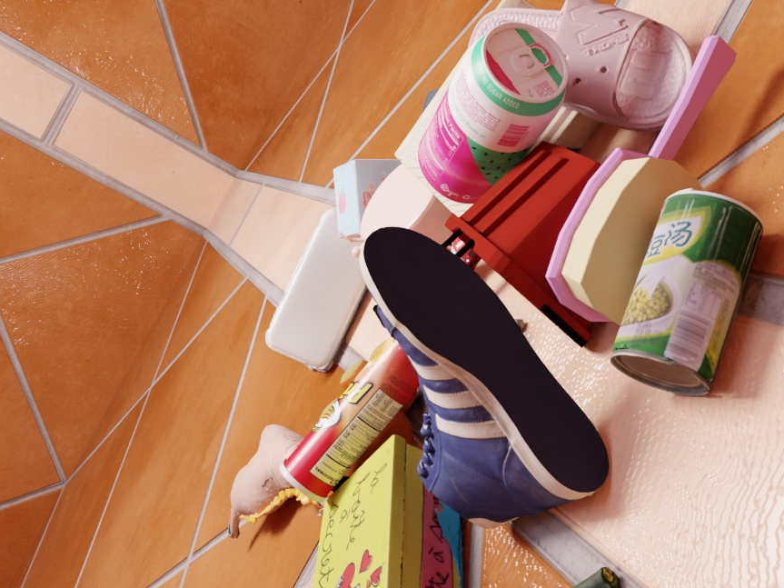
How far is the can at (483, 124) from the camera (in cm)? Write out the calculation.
Edge pixels: (541, 30), (445, 198)
True span ≈ 16.8 cm
Apparent span = √((541 - 445)² + (198 - 30)²) = 193 px
Focal length ≈ 830 px
Distance from the camera = focal length × true span / apparent span = 830 × 16.8 / 193 = 72.2 cm
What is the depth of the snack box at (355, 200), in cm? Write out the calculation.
Edge pixels: (392, 158), (348, 239)
True span ≈ 11.8 cm
Apparent span = √((392 - 348)² + (239 - 158)²) = 92 px
Distance from the camera = focal length × true span / apparent span = 830 × 11.8 / 92 = 106.5 cm
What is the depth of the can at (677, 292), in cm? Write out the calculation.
Edge pixels: (721, 194), (656, 388)
True span ≈ 13.3 cm
Apparent span = √((721 - 656)² + (388 - 194)²) = 205 px
Distance from the camera = focal length × true span / apparent span = 830 × 13.3 / 205 = 53.8 cm
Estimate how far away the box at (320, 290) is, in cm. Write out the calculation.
Edge pixels: (335, 212), (271, 349)
True span ≈ 20.7 cm
Apparent span = √((335 - 271)² + (349 - 212)²) = 151 px
Distance from the camera = focal length × true span / apparent span = 830 × 20.7 / 151 = 113.8 cm
